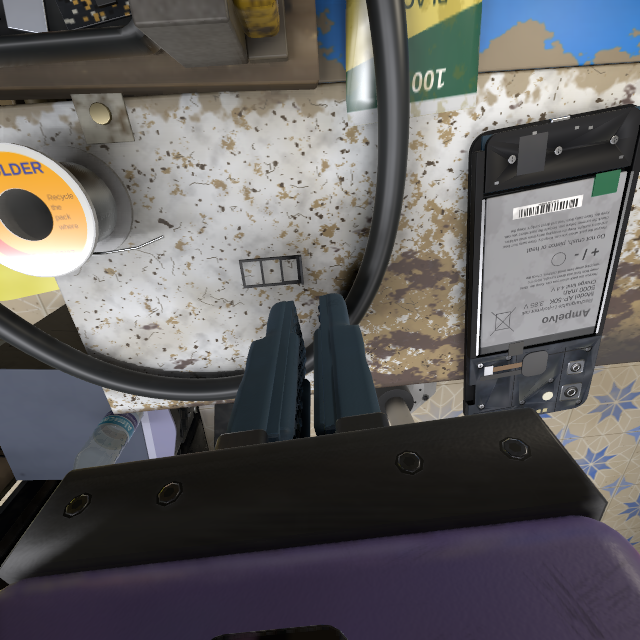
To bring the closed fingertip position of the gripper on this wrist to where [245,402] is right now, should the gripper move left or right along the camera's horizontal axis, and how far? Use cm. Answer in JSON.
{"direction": "left", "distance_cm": 1.7}

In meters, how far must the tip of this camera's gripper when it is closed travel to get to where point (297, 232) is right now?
0.04

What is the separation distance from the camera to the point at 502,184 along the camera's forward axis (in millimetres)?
149

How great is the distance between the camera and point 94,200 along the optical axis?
130 mm

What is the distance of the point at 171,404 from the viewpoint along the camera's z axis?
19.5 centimetres

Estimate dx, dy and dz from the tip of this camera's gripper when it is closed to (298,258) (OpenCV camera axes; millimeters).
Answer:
(-7, -32, 9)

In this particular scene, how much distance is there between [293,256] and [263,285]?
21 mm

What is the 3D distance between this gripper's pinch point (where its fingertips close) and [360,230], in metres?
0.05

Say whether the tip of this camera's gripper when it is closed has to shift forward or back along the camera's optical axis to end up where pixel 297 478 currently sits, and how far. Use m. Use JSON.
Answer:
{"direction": "back", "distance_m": 0.094}

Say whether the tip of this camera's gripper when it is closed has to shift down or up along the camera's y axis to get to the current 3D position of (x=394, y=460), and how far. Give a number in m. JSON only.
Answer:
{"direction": "down", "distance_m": 0.023}

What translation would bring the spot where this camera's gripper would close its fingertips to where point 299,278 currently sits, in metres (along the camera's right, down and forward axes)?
(-0.007, -0.023, 0.013)

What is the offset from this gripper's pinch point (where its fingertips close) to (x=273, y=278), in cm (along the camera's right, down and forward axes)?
(-1.9, -2.3, 1.3)

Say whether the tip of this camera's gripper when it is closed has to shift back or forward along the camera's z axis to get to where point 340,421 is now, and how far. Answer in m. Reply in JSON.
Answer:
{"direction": "back", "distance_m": 0.074}

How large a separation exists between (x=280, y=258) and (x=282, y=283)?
0.042 ft

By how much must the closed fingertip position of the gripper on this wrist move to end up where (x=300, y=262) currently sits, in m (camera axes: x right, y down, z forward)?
(-0.006, -0.029, 0.007)

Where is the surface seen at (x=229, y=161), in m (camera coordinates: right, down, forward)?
(-0.038, -0.067, 0.143)

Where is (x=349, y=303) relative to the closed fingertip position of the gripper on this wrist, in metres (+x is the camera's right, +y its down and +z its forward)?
(0.018, -0.010, 0.011)

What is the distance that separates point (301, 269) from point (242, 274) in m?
0.03

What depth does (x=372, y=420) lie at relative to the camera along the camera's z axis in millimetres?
78

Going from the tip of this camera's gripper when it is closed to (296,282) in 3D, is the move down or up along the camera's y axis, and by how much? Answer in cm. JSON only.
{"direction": "up", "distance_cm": 2.1}
